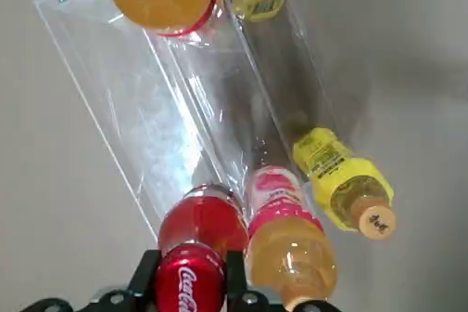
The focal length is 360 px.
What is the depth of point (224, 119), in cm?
48.0
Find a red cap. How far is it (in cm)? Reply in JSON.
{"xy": [190, 276], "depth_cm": 12.1}
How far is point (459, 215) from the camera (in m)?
0.497
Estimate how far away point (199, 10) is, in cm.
23.0
